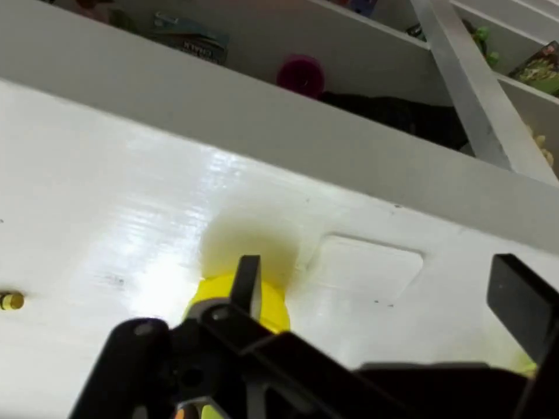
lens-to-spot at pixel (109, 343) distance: 0.104 metres
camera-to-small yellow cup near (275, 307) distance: 0.212 metres
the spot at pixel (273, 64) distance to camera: 0.541 metres
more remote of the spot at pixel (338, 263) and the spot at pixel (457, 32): the spot at pixel (457, 32)
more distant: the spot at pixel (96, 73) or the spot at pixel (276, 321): the spot at pixel (276, 321)
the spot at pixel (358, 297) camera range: 0.235 metres
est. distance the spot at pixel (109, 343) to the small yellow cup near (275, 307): 0.117 metres
